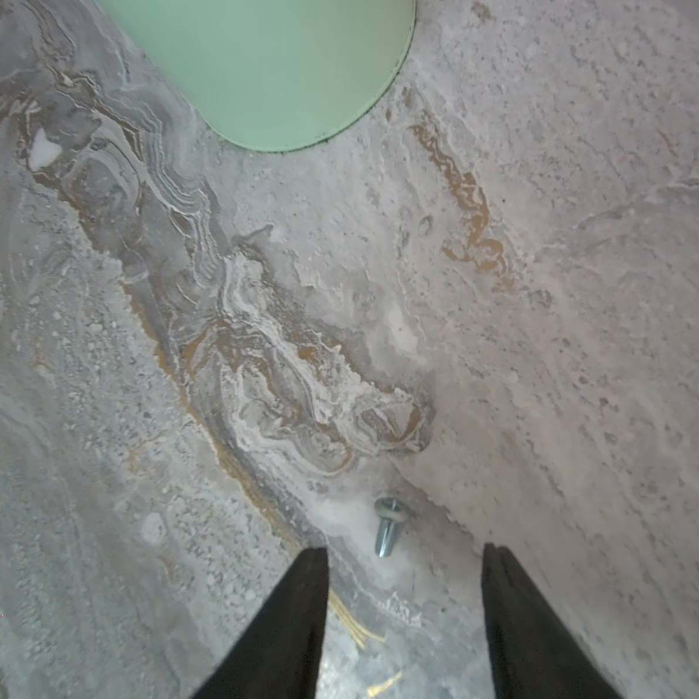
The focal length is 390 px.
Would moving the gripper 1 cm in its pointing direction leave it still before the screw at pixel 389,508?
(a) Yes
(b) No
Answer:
a
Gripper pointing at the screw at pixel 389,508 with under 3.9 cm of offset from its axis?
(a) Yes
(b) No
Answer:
a
